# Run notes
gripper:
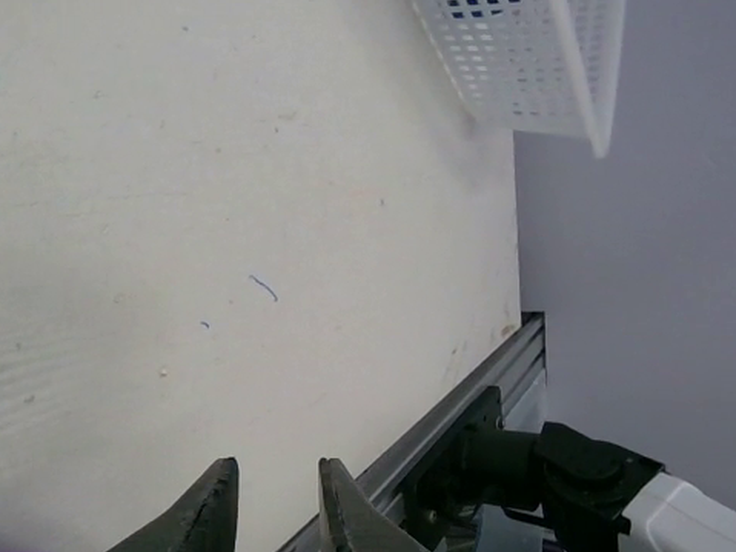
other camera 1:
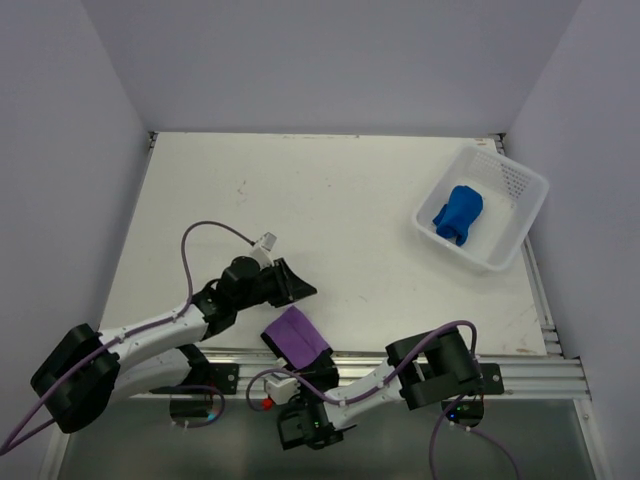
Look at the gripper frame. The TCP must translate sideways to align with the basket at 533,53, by 156 mm right.
